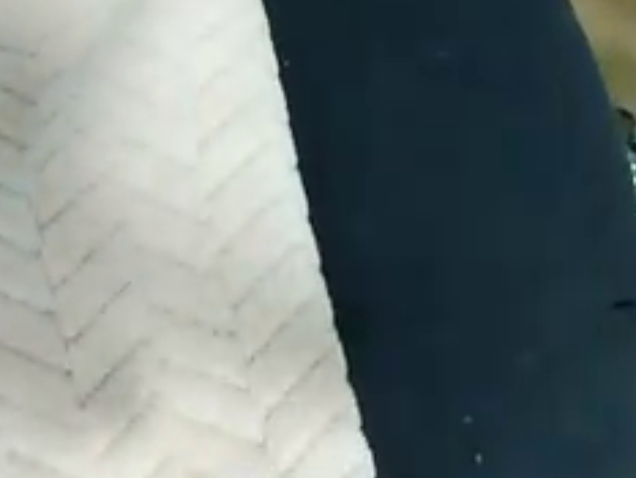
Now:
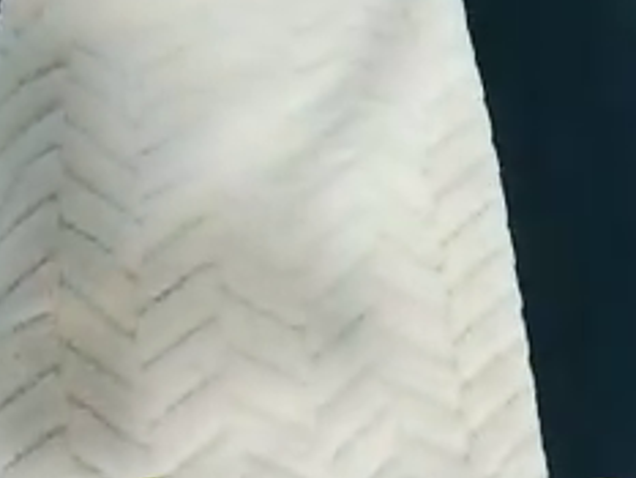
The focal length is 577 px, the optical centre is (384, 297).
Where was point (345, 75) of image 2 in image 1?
[104, 29]
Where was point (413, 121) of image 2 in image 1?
[182, 64]
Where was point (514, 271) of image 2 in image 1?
[307, 220]
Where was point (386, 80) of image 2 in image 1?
[151, 25]
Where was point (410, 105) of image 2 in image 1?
[179, 46]
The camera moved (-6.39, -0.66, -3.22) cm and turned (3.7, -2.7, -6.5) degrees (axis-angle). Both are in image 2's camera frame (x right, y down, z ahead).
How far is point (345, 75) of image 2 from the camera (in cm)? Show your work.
In image 1: (104, 29)
Lens distortion: too large to triangulate
Estimated depth ≈ 21.1 cm
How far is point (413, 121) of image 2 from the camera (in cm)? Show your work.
In image 1: (182, 64)
Lens distortion: too large to triangulate
Estimated depth ≈ 21.9 cm
